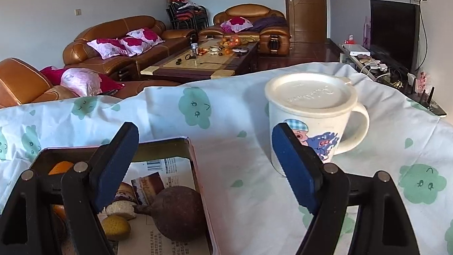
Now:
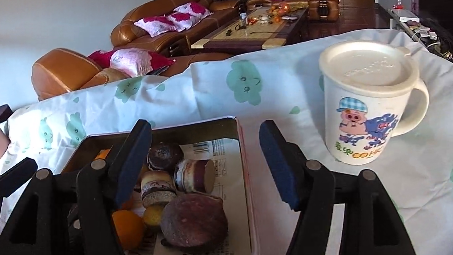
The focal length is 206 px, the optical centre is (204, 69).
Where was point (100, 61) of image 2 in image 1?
[51, 78]
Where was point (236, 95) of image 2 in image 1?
[187, 119]
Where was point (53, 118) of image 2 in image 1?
[9, 128]
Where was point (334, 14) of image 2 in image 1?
[285, 48]
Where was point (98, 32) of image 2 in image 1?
[49, 49]
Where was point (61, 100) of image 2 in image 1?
[17, 110]
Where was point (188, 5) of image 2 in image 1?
[141, 31]
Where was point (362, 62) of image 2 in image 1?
[305, 90]
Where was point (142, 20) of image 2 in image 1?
[95, 41]
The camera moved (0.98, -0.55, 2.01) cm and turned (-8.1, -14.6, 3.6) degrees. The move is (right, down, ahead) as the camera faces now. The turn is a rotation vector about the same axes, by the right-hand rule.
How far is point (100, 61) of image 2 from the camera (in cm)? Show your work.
Same point in image 1: (51, 78)
Lens distortion: too large to triangulate
Estimated depth ~ 138.8 cm
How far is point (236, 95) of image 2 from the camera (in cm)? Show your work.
Same point in image 1: (187, 119)
Lens distortion: small
Corrected for the turn = (187, 119) rotated by (8.1, 14.6, -3.6) degrees = (242, 89)
Disparity in x = 242 - 236 = 6 px, too small to triangulate
Estimated depth ~ 25.4 cm
